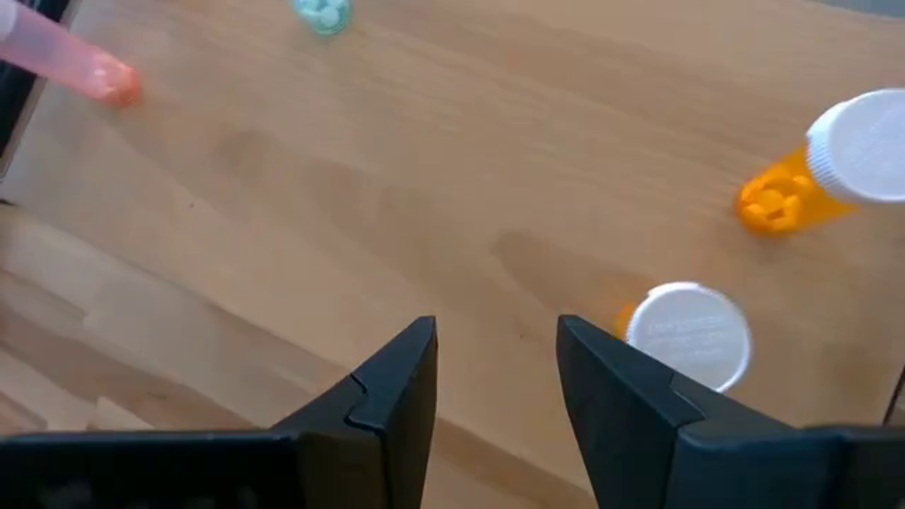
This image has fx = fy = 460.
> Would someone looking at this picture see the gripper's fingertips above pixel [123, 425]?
yes
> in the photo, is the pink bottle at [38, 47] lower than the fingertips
no
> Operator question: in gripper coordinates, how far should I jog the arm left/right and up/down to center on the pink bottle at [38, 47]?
left by 0.190 meters, then up by 0.070 meters
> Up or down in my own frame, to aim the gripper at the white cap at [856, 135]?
up
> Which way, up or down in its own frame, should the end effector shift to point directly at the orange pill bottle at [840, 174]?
up
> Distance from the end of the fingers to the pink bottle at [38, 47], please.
around 0.232 meters
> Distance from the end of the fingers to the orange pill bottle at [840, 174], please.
around 0.086 meters
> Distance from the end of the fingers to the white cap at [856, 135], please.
around 0.093 meters
